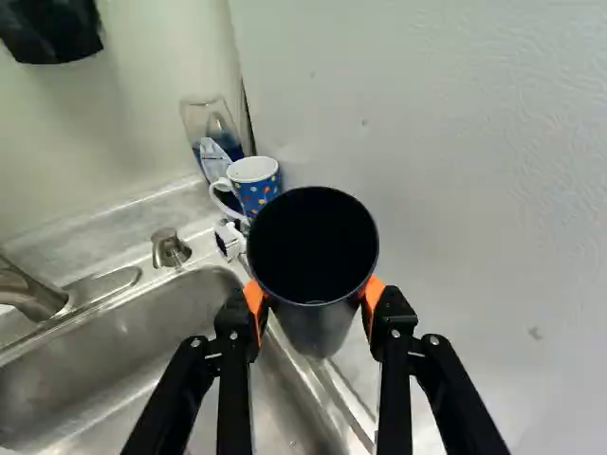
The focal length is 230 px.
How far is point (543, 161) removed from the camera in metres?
0.12

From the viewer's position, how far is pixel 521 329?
172 millimetres

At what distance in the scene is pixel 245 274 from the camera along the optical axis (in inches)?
16.05

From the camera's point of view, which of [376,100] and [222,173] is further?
[222,173]

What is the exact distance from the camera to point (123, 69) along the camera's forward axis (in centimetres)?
32.8

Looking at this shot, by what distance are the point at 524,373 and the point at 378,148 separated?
0.762 feet

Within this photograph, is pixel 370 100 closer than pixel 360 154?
Yes

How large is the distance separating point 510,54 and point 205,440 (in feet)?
2.05

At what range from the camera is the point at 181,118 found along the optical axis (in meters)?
0.41

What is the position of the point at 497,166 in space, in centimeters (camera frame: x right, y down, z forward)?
(11.8, -4.5, 14.2)

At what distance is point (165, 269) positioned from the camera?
16.39 inches

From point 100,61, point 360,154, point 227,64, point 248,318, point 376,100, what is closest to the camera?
point 248,318

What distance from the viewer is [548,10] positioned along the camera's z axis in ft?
0.32

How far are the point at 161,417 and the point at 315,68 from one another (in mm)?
298

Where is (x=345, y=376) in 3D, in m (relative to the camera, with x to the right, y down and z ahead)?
(0.042, 0.180, 0.287)

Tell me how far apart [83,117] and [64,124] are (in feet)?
0.09

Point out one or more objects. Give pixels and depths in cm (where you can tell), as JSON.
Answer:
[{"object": "cup", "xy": [317, 326]}, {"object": "clear bottle", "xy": [211, 132]}, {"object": "spotted mug", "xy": [253, 186], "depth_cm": 36.7}]

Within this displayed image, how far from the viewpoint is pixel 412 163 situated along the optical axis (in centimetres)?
19.0
